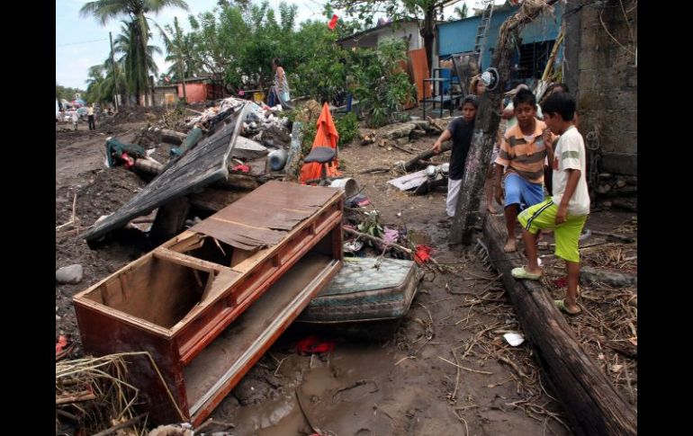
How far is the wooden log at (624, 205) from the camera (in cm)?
573.4
